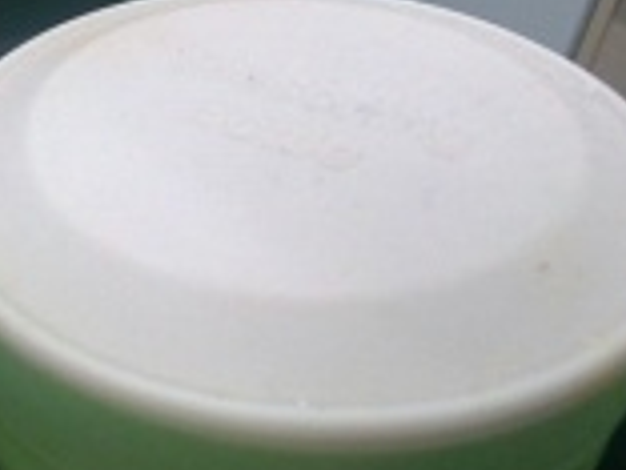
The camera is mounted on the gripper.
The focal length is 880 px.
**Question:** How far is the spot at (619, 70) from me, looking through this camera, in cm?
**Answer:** It's 143.4cm away.

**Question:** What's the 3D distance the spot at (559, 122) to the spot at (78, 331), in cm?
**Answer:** My estimate is 4.5cm.

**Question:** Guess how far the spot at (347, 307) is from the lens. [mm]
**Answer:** That's 60mm.

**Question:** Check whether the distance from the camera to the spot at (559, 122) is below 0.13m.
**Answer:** yep

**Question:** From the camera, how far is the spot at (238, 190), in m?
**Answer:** Roughly 0.067m.

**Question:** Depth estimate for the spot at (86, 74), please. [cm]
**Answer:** That's 7.6cm.

